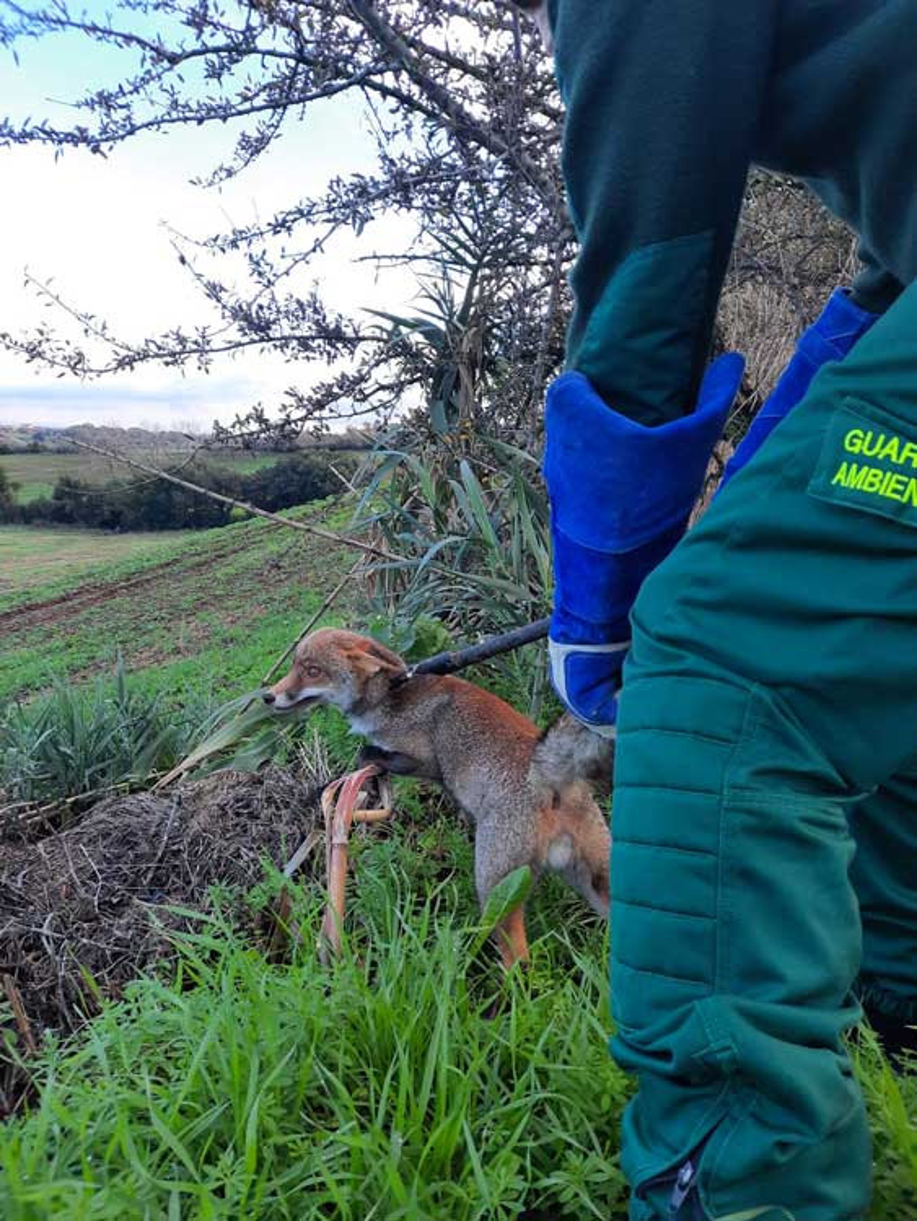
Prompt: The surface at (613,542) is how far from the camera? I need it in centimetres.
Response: 113 centimeters

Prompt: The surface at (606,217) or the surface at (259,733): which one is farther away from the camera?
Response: the surface at (259,733)

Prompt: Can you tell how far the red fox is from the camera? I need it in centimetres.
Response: 164 centimeters

